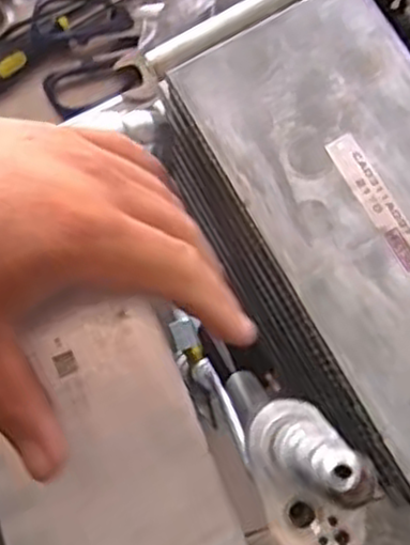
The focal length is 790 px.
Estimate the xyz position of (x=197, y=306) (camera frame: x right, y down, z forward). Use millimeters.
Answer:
(-3, 12, 304)

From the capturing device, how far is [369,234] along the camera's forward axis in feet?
1.145

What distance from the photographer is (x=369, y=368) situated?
0.344m

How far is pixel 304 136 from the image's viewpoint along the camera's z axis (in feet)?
1.151

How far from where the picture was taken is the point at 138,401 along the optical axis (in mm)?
339

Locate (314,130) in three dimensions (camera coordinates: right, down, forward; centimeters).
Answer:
(4.8, -6.3, 35.1)

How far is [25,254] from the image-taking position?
0.885 feet

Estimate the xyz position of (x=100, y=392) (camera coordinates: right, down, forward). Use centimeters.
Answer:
(-4.4, 4.8, 33.8)

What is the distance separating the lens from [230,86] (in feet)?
1.163

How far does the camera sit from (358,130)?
354 millimetres

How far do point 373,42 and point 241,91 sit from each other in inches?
2.49

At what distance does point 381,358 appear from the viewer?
346 millimetres

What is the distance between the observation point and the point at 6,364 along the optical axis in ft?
0.937
